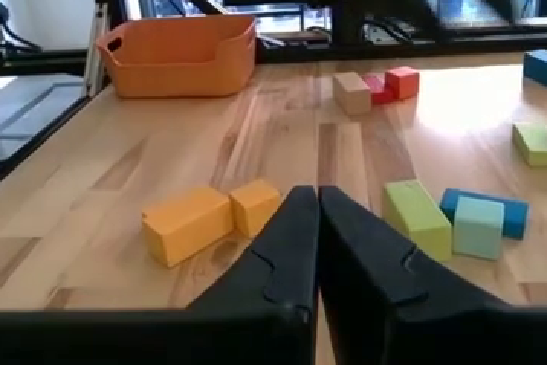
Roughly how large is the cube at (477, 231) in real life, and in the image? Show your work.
Real size ≈ 3.7 cm
Endpoints: (475, 256), (481, 201)
Apparent size = √((481 − 475)² + (256 − 201)²) = 55 px
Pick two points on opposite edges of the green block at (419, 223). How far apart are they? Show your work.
Real size ≈ 6.7 cm
Endpoints: (388, 183), (447, 259)
Apparent size = √((447 − 388)² + (259 − 183)²) = 96 px
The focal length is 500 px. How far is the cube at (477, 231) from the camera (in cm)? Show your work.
Depth = focal length × real size / apparent size = 500 × 3.7 / 55 = 33.6 cm
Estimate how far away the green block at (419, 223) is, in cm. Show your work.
Depth = focal length × real size / apparent size = 500 × 6.7 / 96 = 34.9 cm
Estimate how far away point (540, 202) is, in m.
0.389
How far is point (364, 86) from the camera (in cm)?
56.4
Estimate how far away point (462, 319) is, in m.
0.040
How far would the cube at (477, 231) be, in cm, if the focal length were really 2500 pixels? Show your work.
Depth = focal length × real size / apparent size = 2500 × 3.7 / 55 = 168.2 cm
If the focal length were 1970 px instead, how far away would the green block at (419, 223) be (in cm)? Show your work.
Depth = focal length × real size / apparent size = 1970 × 6.7 / 96 = 137.5 cm
